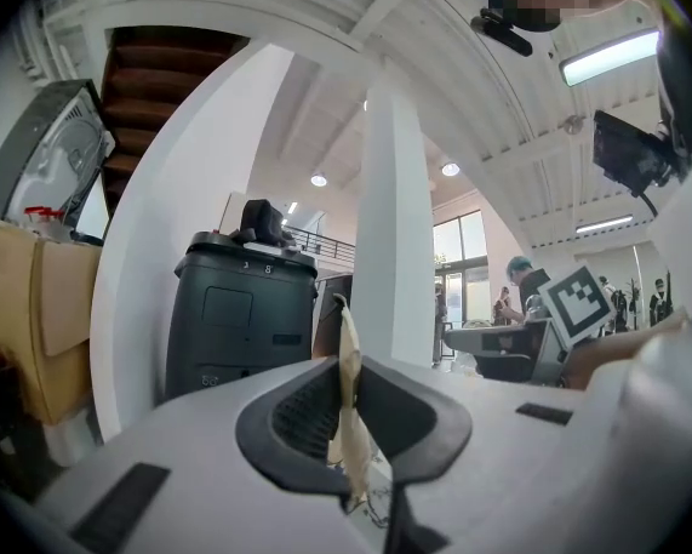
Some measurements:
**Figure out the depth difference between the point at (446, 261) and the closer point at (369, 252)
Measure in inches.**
214.5 in

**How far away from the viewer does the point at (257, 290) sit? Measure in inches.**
23.9 in

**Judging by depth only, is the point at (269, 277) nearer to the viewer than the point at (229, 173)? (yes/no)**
yes

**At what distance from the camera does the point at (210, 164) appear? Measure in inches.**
31.5 in

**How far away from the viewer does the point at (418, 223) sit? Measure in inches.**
23.9 in

